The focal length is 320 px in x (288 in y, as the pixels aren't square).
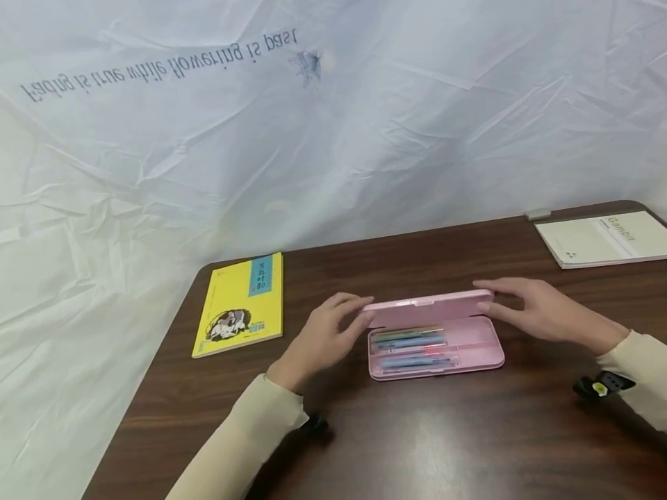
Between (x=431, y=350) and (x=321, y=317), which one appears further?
(x=431, y=350)

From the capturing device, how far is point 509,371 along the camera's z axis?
436 millimetres

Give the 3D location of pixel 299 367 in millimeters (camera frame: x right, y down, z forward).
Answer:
(-41, 160, 405)

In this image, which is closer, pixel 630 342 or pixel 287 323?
pixel 630 342

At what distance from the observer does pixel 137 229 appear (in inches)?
26.66

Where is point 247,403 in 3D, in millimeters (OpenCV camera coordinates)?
(-99, 200, 394)

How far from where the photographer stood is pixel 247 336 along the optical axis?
0.610 metres

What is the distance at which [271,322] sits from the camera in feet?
2.035

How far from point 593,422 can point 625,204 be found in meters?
0.509

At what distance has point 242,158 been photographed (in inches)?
22.64

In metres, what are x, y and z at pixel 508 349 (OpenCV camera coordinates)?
(0.264, 0.167, 0.458)

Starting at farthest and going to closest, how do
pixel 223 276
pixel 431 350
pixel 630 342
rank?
pixel 223 276 > pixel 431 350 > pixel 630 342

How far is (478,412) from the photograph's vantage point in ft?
1.314

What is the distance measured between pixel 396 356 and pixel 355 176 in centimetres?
35.8

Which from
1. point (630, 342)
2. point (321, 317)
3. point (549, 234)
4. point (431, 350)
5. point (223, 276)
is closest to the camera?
point (630, 342)

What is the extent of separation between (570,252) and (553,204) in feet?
0.473

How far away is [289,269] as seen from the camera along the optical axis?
2.441ft

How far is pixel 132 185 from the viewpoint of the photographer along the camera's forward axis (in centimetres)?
61.4

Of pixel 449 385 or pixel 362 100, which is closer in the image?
pixel 449 385

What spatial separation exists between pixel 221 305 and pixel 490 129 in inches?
24.66

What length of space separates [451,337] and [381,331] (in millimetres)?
111

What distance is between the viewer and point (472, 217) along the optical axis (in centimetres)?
65.9

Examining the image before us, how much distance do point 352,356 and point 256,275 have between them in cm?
31.9
